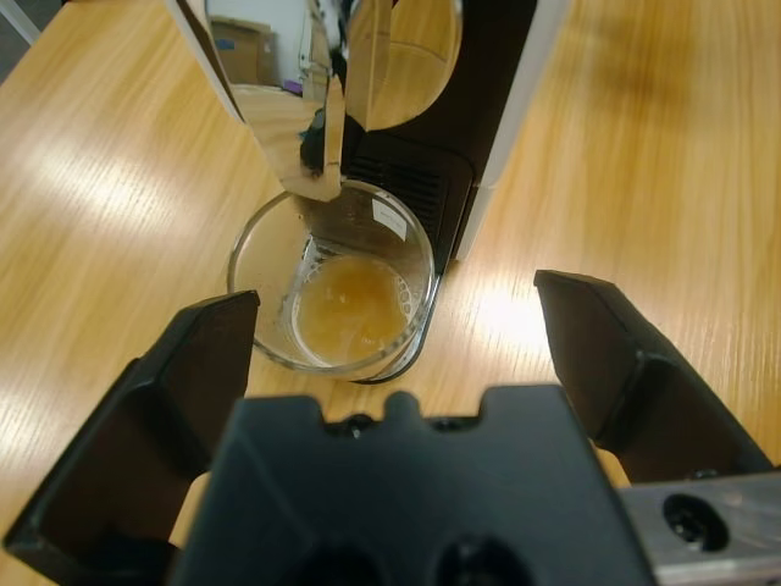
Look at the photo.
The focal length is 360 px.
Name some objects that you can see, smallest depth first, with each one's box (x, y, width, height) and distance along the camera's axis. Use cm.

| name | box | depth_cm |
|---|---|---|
| brown cardboard box | [212, 17, 67, 68] | 7.0 |
| black coffee machine | [168, 0, 401, 287] | 12.0 |

